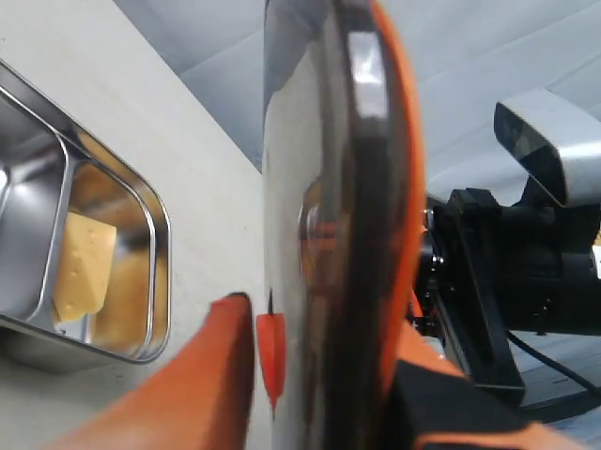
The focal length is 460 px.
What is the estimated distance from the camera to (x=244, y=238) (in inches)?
26.42

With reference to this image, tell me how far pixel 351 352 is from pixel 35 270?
24.4 centimetres

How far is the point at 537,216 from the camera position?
26.4 centimetres

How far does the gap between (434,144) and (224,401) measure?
0.838 m

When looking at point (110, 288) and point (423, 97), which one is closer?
point (110, 288)

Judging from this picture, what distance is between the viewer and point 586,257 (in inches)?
10.20

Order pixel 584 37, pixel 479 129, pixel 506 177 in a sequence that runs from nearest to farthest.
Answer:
pixel 584 37, pixel 479 129, pixel 506 177

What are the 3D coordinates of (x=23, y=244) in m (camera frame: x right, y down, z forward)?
(-0.162, 0.024, 0.274)

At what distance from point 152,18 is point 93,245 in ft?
1.508

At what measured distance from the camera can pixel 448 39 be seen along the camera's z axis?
2.312 feet

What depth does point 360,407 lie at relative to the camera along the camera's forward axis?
0.067 meters

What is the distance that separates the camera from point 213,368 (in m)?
0.079

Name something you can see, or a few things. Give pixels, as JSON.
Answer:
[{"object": "lid", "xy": [366, 187]}]

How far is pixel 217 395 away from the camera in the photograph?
0.232 feet

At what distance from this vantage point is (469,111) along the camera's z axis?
804 millimetres

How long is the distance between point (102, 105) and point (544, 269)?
40.8 cm

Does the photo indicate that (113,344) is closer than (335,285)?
No

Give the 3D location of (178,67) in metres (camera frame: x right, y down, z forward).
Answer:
(-0.187, -0.213, 0.727)
